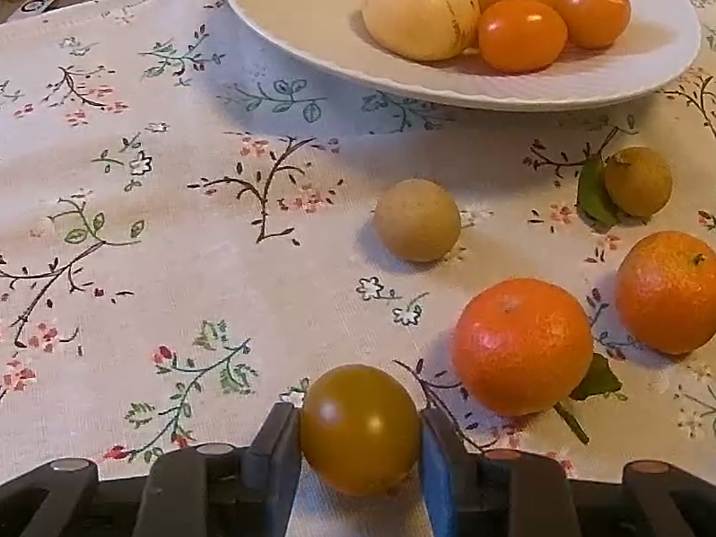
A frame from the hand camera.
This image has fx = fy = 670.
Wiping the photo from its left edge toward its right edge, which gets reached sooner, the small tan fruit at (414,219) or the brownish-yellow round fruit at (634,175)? the small tan fruit
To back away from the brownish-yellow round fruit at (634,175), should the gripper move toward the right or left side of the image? left
